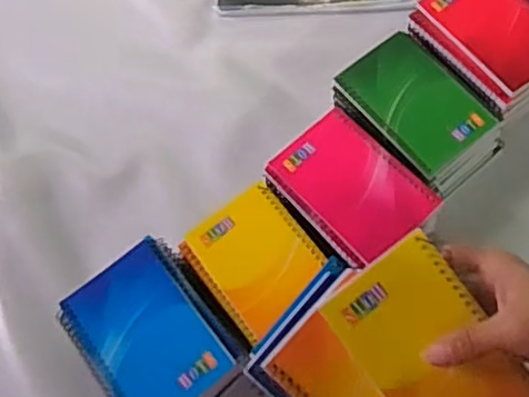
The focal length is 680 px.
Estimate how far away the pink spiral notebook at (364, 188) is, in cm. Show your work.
Edge pixels: (300, 135), (402, 239)
Physical size ≈ 12.5 cm
Size in the image = sqrt((402 - 300)^2 + (239 - 135)^2) = 146 px
Distance from the camera = focal length * physical size / size in the image = 680 * 12.5 / 146 = 58.2 cm
